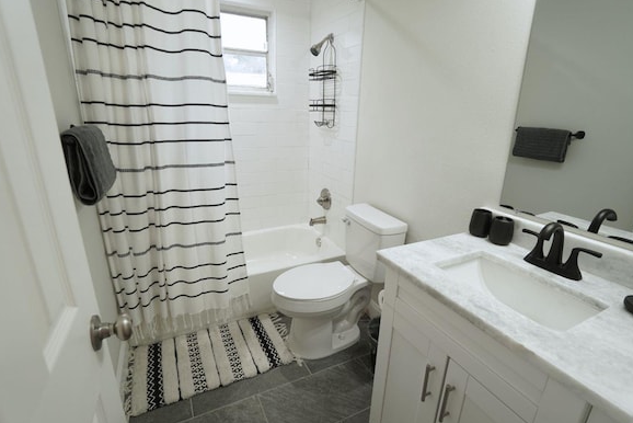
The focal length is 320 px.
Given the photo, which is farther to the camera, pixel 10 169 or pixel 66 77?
pixel 66 77

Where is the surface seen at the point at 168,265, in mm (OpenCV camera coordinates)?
(-862, 317, 1881)

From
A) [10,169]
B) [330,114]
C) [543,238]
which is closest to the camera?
[10,169]

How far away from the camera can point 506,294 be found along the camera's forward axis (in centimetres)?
115

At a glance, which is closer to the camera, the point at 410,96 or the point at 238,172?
the point at 410,96

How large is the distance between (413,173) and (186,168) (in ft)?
4.13

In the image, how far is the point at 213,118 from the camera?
1763 mm

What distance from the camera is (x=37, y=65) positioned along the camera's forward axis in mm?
570

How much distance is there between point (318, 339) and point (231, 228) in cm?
87

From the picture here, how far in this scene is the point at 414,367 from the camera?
3.73ft

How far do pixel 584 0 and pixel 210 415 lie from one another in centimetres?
230

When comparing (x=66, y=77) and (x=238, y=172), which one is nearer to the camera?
(x=66, y=77)

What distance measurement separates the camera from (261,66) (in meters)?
2.75

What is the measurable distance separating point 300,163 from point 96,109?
1709 mm

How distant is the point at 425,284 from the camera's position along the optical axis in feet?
3.30

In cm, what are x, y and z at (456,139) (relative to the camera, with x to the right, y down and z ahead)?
(66, -34, 145)

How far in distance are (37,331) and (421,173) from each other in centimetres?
160

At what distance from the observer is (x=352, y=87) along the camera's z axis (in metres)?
2.18

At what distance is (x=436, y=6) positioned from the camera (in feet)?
4.85

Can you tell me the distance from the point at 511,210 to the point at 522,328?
66 cm

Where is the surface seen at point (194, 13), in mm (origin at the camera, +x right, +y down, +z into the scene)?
(-608, -991, 1617)

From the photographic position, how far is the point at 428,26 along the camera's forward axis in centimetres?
153

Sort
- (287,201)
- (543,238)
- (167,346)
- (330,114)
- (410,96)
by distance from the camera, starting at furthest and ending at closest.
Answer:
(287,201) > (330,114) > (167,346) > (410,96) > (543,238)
